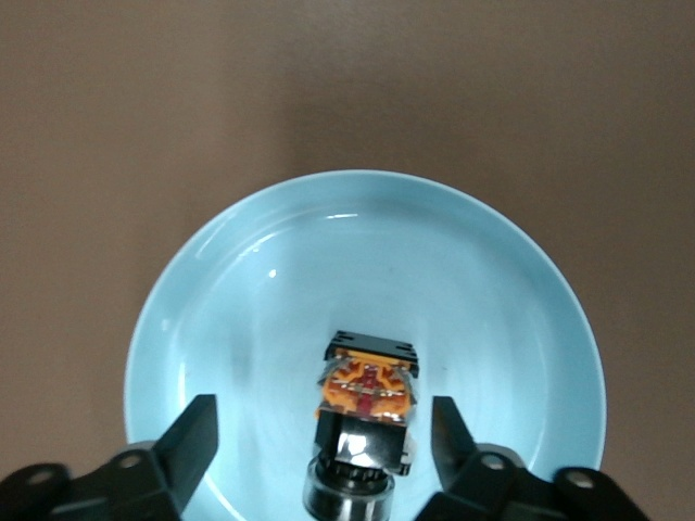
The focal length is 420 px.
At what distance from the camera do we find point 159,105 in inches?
7.18

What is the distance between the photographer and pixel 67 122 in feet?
0.607

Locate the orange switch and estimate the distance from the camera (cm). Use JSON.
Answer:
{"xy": [364, 413], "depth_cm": 14.4}

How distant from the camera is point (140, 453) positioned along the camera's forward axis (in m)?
0.113

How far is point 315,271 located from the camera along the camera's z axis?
175 millimetres

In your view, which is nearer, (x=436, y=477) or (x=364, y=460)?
(x=364, y=460)

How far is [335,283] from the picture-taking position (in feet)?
0.575

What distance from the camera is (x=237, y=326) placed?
0.583ft

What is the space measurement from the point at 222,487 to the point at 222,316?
75mm

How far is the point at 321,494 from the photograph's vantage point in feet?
0.477

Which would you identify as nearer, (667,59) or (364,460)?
(364,460)

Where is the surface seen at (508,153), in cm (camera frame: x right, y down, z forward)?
(6.6, -4.6, 17.4)

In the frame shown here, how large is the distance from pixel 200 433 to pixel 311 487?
1.75 inches

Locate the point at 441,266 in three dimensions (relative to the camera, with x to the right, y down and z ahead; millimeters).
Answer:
(37, 1, 171)

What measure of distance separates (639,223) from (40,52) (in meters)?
0.267

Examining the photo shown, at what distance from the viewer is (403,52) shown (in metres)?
0.175

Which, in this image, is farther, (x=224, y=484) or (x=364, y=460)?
(x=224, y=484)

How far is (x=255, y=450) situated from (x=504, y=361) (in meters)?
0.112
